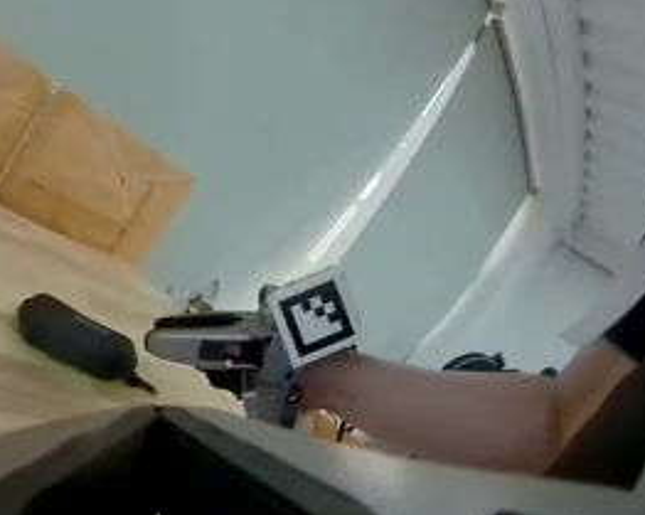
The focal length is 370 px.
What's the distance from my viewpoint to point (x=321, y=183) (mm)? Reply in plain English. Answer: Relative to the camera, point (x=321, y=183) sits at a depth of 1506 mm.
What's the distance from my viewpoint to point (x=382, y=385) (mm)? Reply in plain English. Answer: Relative to the camera, point (x=382, y=385) sits at a depth of 348 mm.
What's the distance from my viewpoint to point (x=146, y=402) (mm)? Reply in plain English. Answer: Relative to the camera, point (x=146, y=402) sits at a depth of 435 mm.
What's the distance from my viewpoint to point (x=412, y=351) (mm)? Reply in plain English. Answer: Relative to the camera, point (x=412, y=351) sits at a depth of 3096 mm.
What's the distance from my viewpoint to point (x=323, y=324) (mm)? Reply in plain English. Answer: Relative to the camera, point (x=323, y=324) sits at a depth of 329 mm.
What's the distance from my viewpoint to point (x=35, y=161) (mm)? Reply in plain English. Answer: Relative to the camera, point (x=35, y=161) sits at a depth of 545 mm.
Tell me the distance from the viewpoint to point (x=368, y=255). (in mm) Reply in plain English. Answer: The z-distance from the camera to point (x=368, y=255) is 1946 mm.
